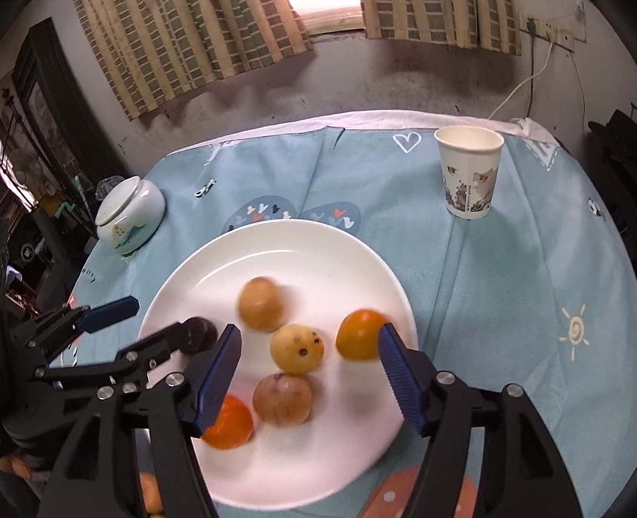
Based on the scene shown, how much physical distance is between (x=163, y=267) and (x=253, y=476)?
27.5cm

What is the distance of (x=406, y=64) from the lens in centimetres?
61.5

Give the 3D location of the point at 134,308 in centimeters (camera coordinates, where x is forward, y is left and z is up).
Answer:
(16.9, 15.2, -4.0)

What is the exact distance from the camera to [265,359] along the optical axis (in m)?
0.199

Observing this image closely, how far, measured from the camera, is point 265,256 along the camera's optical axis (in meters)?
0.251

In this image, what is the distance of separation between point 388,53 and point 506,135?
0.570 metres

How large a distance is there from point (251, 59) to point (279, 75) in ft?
0.491

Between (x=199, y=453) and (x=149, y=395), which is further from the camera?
(x=199, y=453)

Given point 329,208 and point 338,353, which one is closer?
point 338,353

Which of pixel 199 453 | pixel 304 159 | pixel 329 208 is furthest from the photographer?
pixel 304 159

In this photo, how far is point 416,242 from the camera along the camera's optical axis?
0.233 m

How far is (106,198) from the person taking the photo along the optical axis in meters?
0.318

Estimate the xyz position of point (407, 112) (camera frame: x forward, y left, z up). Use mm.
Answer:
(363, -151, 247)

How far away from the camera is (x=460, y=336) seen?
17.3 centimetres

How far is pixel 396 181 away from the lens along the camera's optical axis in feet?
0.921

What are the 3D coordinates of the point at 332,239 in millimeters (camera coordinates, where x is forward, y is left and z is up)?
(225, -13, 17)

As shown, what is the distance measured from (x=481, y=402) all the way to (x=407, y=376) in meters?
0.030

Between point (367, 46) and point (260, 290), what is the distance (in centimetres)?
82.7

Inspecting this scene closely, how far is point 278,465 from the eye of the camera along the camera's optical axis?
0.142 m

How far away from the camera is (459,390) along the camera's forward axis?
6.6 centimetres

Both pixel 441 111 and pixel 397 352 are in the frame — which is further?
pixel 441 111

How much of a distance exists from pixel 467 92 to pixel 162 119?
1.276 metres

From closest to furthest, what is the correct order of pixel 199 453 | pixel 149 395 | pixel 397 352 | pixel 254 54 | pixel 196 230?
pixel 149 395, pixel 397 352, pixel 199 453, pixel 196 230, pixel 254 54
